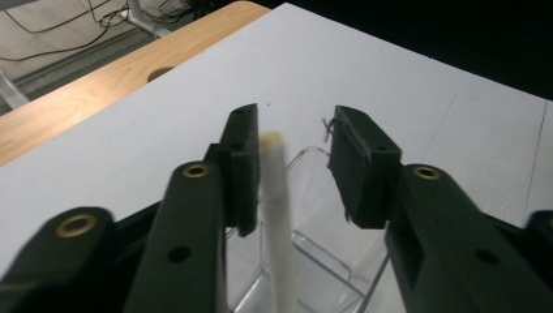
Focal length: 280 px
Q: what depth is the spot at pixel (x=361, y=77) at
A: 36 cm
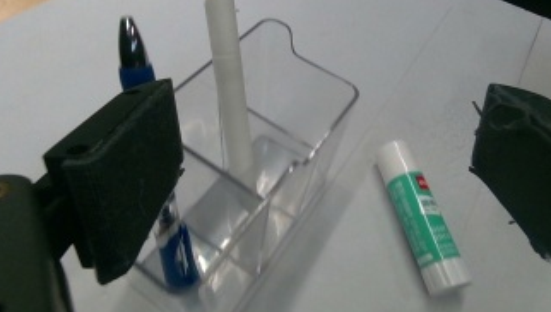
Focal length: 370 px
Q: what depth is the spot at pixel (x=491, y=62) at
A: 34 cm
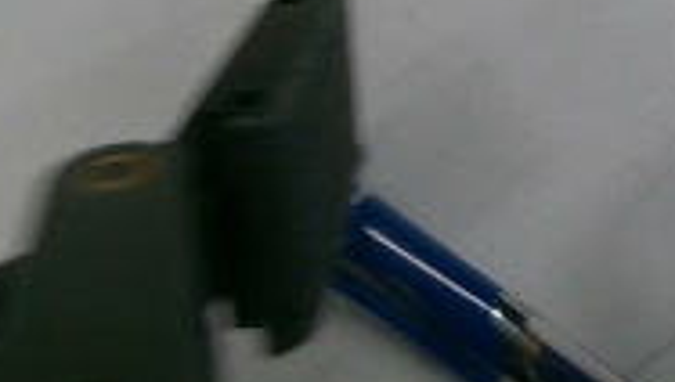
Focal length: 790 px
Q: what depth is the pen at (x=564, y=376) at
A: 11 cm
